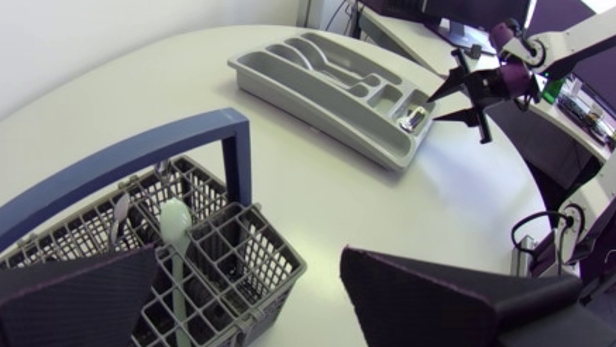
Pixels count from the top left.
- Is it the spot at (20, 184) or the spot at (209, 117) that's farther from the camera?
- the spot at (20, 184)
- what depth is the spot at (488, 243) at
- 43.2 cm
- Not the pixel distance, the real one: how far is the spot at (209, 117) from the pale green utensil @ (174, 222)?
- 8.0 cm
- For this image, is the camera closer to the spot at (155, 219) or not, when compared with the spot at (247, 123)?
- no
